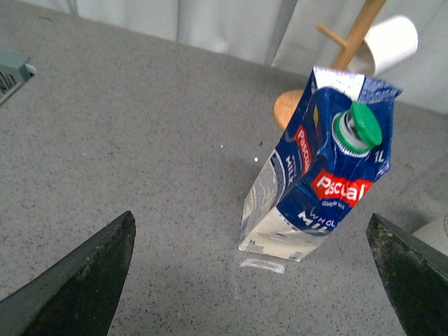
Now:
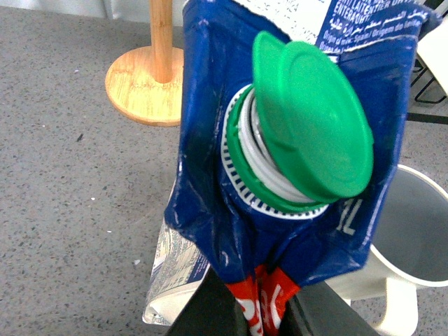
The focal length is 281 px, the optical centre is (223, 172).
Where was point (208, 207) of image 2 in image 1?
moved
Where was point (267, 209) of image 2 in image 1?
moved
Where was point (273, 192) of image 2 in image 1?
moved
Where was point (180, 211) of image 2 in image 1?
moved
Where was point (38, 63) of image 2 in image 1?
[229, 90]
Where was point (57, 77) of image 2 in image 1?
[241, 101]
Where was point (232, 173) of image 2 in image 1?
moved
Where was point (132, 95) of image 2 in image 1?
hidden
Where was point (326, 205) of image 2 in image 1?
moved
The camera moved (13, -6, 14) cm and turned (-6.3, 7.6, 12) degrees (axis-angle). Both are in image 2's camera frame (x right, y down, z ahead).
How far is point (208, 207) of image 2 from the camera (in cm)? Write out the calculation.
Same point in image 1: it moved, so can't triangulate
Depth ≈ 6.4 cm
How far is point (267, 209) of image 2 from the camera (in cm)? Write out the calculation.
Same point in image 1: it moved, so can't triangulate
Depth ≈ 6.5 cm
